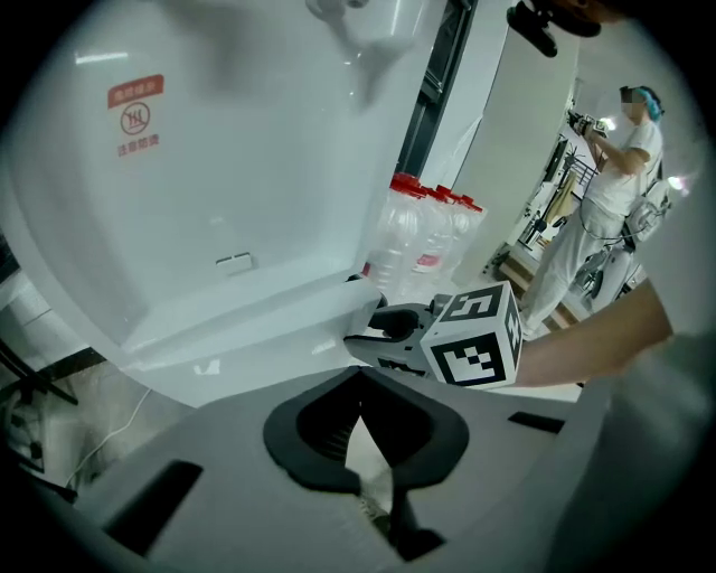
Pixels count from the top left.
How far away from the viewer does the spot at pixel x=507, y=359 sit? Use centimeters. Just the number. 9.5
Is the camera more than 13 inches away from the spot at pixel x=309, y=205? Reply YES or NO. NO.
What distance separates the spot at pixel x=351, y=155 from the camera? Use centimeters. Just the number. 12.9
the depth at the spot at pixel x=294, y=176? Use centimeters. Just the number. 11.9
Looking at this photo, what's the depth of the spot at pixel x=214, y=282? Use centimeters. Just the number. 12.7
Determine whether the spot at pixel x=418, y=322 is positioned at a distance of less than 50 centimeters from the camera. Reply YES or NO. YES.
